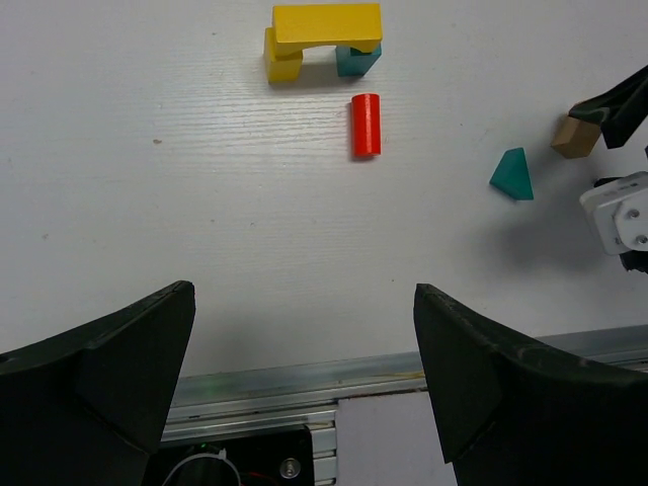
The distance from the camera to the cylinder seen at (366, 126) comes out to 0.337 m.
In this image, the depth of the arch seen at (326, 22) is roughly 0.270 m.
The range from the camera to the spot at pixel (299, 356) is 0.369 m.
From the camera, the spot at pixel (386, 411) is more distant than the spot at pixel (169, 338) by 0.256 m.
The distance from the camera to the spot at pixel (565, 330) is 0.411 m.
